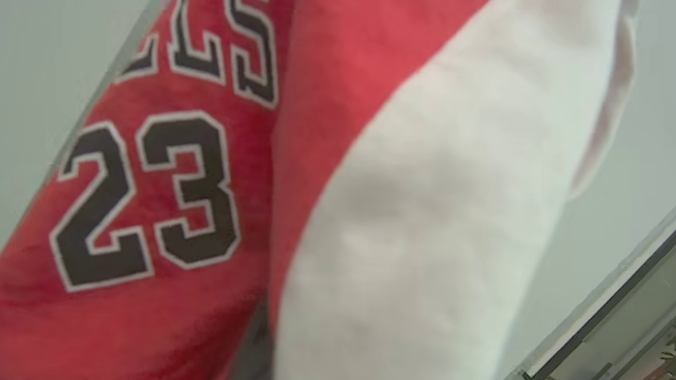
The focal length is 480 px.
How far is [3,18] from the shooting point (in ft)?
1.593

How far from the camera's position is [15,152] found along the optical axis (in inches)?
21.20

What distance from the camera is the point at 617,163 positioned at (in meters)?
0.931

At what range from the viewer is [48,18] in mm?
503

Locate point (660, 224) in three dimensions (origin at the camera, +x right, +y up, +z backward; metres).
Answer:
(0.692, -0.078, -1.079)

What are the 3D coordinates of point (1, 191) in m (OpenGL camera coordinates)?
(-0.415, -0.001, -0.548)

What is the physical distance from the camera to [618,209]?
0.993m

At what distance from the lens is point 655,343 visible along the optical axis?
13.680 ft

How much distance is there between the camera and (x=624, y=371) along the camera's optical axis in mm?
4213

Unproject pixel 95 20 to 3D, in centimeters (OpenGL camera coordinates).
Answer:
(-27.1, 19.0, -52.3)

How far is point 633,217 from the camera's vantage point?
3.364ft

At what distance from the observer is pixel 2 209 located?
55.6 cm

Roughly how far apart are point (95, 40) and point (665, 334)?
4.926 m
